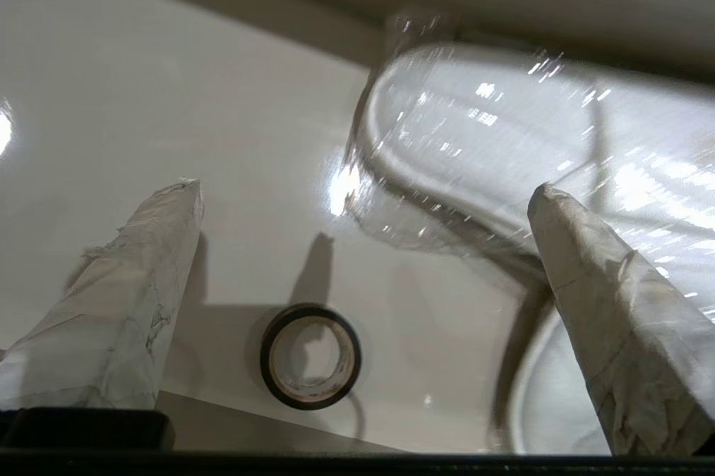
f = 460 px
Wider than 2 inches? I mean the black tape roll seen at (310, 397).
Yes.
